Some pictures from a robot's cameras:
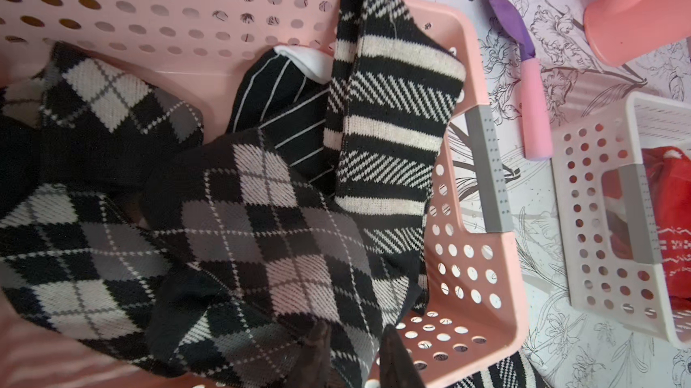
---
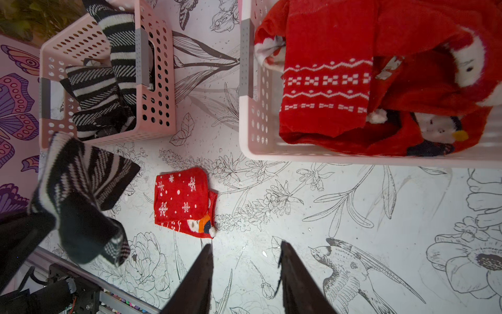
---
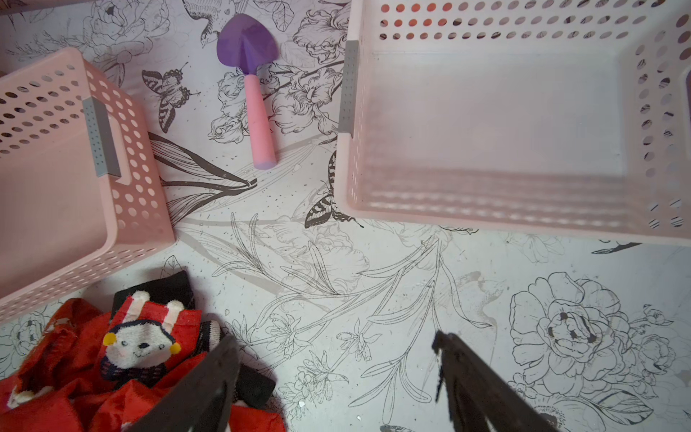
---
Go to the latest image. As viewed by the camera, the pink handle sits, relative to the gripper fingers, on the left.
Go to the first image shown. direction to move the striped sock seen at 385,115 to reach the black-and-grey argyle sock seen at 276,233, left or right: left
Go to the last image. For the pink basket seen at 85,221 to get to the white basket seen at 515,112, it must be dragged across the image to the right.
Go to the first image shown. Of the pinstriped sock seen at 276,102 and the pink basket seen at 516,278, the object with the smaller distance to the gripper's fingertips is the pink basket.
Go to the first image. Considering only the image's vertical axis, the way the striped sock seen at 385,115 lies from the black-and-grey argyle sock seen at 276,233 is up.
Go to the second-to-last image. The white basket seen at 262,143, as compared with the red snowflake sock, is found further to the right in the image.
